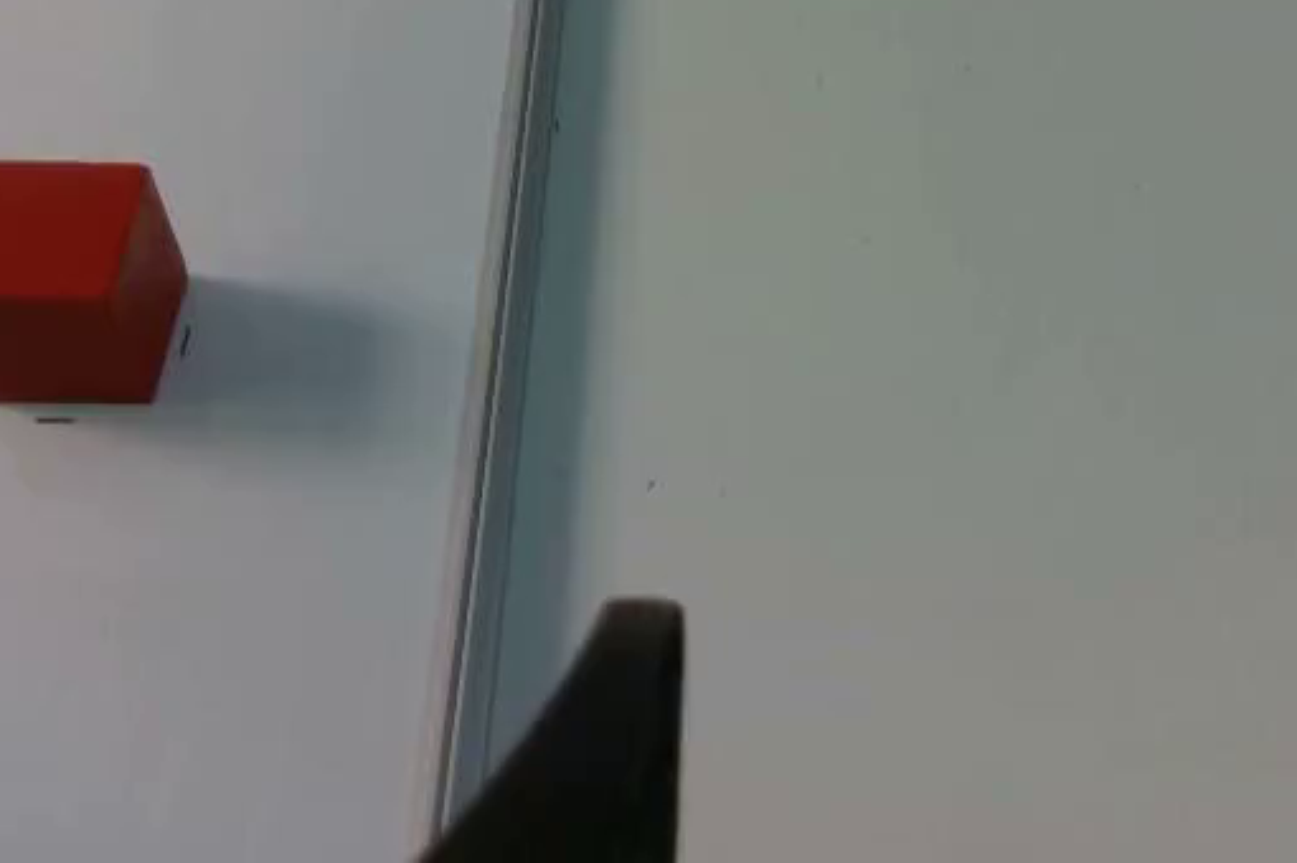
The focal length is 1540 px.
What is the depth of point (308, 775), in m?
0.381
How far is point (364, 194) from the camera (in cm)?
50.5
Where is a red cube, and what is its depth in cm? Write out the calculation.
Pixel: (57, 252)
Edges: (62, 163), (62, 402)
Apparent size = 402 − 163 = 239 px
Actual size ≈ 6.8 cm
Distance from the camera = focal length × actual size ÷ apparent size = 1540 × 6.8 ÷ 239 = 43.8 cm
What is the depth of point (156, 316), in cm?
44.7
